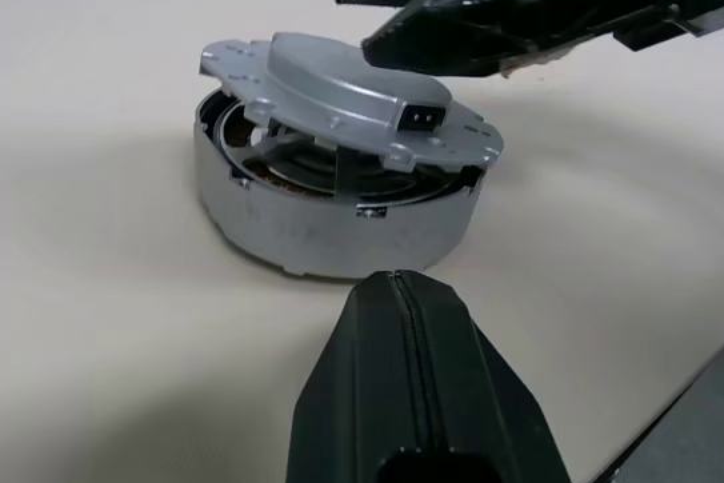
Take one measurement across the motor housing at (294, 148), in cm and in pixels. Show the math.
Real span ≈ 8.7 cm
Edge pixels: (197, 109), (469, 220)
Span in the image = √((469 - 197)² + (220 - 109)²) = 294 px
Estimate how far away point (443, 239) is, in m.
0.154
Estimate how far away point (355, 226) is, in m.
0.136
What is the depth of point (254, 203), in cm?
13.8
